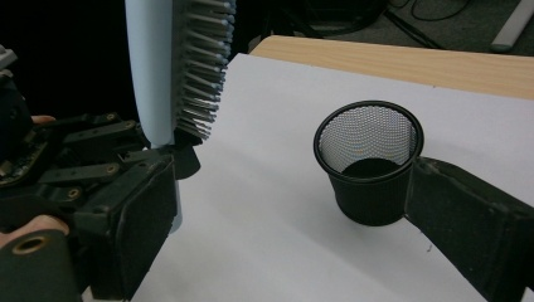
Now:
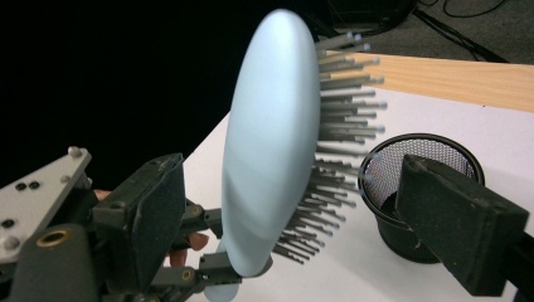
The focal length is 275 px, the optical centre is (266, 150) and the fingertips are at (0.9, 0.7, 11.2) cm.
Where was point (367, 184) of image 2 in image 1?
[323, 148]
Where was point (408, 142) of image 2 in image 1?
[365, 108]
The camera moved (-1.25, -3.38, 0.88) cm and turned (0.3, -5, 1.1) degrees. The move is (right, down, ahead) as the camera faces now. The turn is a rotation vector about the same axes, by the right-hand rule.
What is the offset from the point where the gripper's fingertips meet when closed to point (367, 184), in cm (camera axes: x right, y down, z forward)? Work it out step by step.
Same point in image 1: (323, 148)
Lens distortion: small
Without the rotation = (323, 148) rotated by (-0.3, 5, -1.1) degrees = (349, 148)
Disparity in y = 148 - 184 = -36 px
Pixels from centre = 148 - 150 = -2 px
Depth = (focal length * move down - pixels from centre * move ahead) / disparity = (275 * (-3.38) - (-2) * 0.88) / (-36) = (-929.5 - (-1.76)) / (-36) = -927.74 / (-36) = 25.8 cm
Right of the camera = (x - centre x) * depth / focal length = (367 - 266) * 25.8 / 275 = 9.5 cm
Down from the camera = (y - centre y) * depth / focal length = (184 - 150) * 25.8 / 275 = 3.2 cm
Offset = (right, down, depth) - fingertips = (9.5, 3.2, 25.8) - (0.9, 0.7, 11.2) = (8.6, 2.5, 14.6) cm
Between the fingers? no
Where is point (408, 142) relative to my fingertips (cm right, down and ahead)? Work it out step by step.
Same point in image 1: (365, 108)
Lens distortion: small
Without the rotation = (365, 108) rotated by (-0.3, 5, -1.1) degrees = (392, 106)
Disparity in y = 106 - 142 = -36 px
Pixels from centre = 106 - 150 = -44 px
Depth = (focal length * move down - pixels from centre * move ahead) / disparity = (275 * (-3.38) - (-44) * 0.88) / (-36) = (-929.5 - (-38.72)) / (-36) = -890.78 / (-36) = 24.7 cm
Right of the camera = (x - centre x) * depth / focal length = (408 - 266) * 24.7 / 275 = 12.8 cm
Down from the camera = (y - centre y) * depth / focal length = (142 - 150) * 24.7 / 275 = -0.7 cm
Offset = (right, down, depth) - fingertips = (12.8, -0.7, 24.7) - (0.9, 0.7, 11.2) = (11.9, -1.4, 13.5) cm
Between the fingers? no
